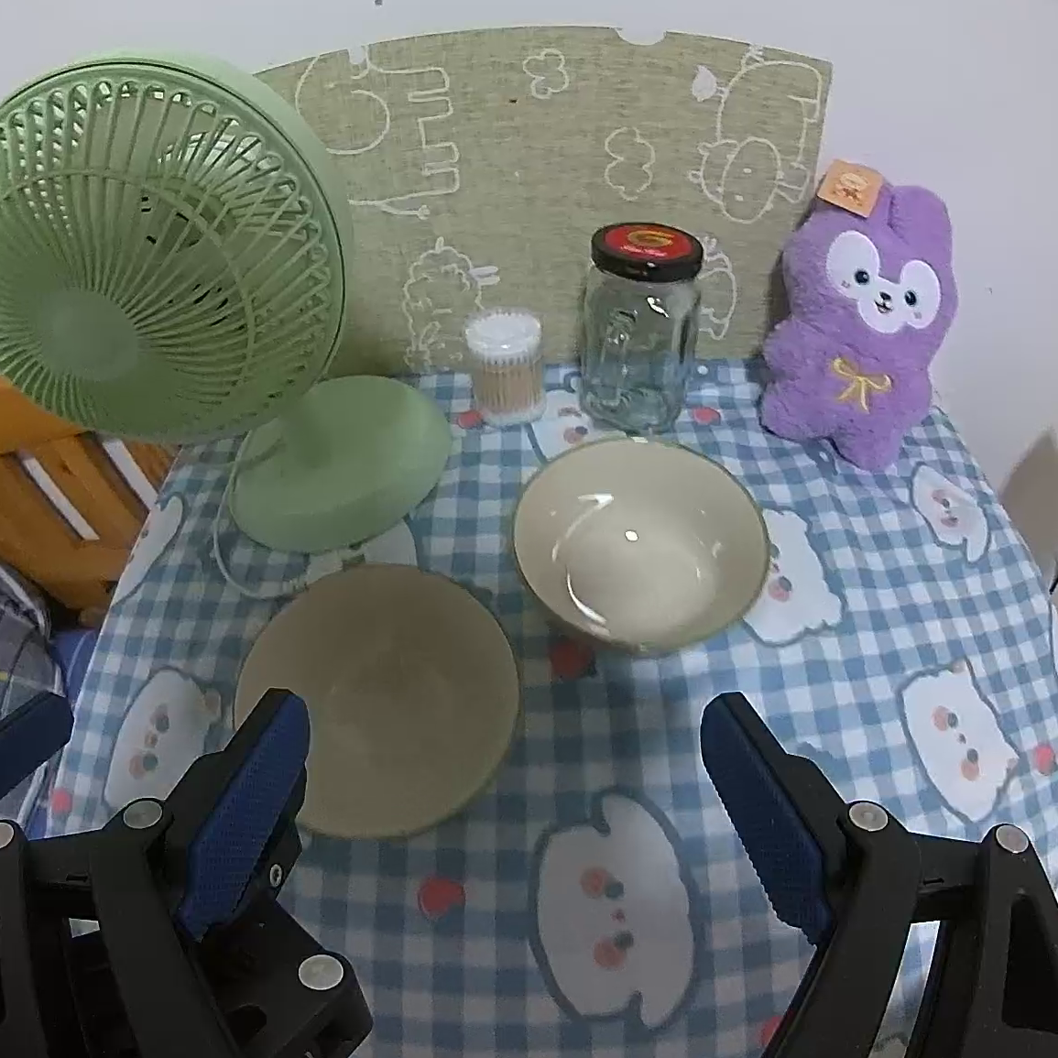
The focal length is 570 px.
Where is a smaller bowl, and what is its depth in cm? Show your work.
Position in the image: (643, 548)
Endpoints: (518, 503), (763, 585)
Size in the image = sqrt((763 - 518)^2 + (585 - 503)^2) = 258 px
Real size ≈ 12.6 cm
Depth = focal length * real size / size in the image = 570 * 12.6 / 258 = 27.8 cm
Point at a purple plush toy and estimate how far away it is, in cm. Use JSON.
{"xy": [872, 287], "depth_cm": 29.0}
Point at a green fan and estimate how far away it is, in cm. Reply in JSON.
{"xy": [149, 221], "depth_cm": 14.0}
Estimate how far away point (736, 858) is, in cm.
22.5
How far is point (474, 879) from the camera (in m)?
0.233
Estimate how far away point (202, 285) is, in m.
0.168
